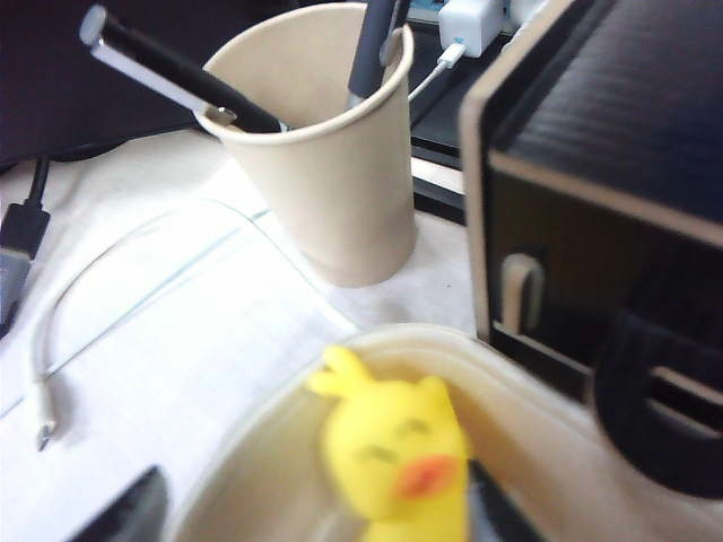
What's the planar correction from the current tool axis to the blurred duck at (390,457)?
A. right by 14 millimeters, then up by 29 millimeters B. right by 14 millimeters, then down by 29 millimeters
B
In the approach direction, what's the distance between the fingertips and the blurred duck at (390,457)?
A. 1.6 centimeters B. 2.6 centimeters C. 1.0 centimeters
B
